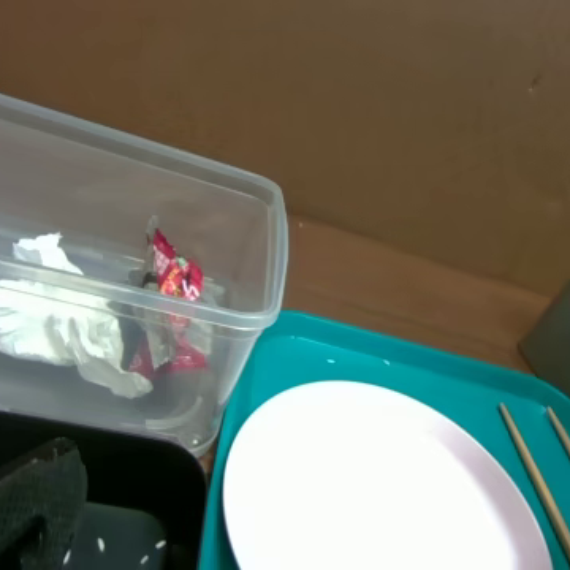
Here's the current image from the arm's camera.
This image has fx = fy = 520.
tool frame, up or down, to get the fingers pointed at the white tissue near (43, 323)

Down.

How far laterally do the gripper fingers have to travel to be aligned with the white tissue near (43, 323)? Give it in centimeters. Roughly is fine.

Left: 16 cm.

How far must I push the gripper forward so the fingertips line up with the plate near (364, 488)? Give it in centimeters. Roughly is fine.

~15 cm.

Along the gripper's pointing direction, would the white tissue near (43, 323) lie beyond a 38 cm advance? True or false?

False.

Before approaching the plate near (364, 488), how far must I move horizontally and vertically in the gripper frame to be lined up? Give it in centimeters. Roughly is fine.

Right: 2 cm, then down: 16 cm.

